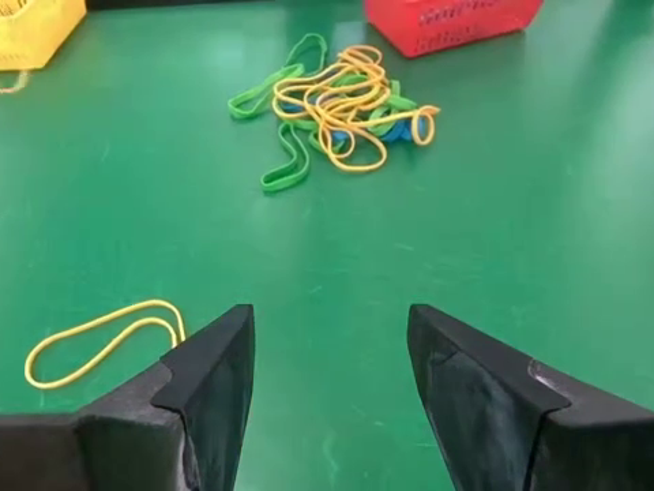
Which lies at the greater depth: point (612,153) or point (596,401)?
point (612,153)
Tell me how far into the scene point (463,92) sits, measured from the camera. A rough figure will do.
36cm
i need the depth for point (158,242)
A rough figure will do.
27cm
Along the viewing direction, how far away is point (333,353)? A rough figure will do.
22cm
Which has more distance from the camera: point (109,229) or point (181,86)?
point (181,86)
